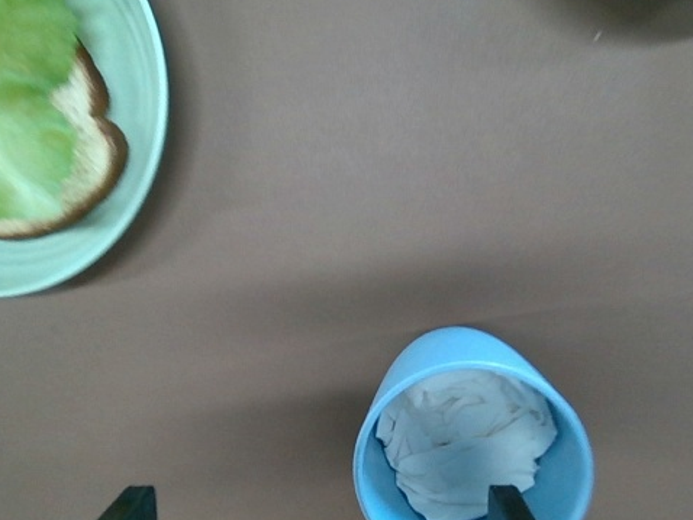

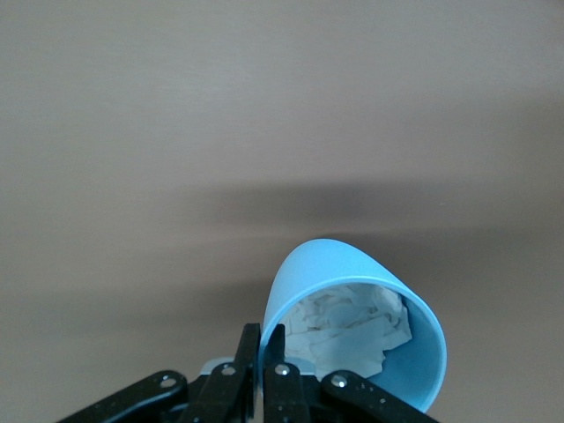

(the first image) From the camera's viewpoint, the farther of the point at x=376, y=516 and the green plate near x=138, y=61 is the green plate near x=138, y=61.
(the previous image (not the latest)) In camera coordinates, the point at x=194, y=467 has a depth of 31 cm.
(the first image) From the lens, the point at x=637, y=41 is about 26 cm away.
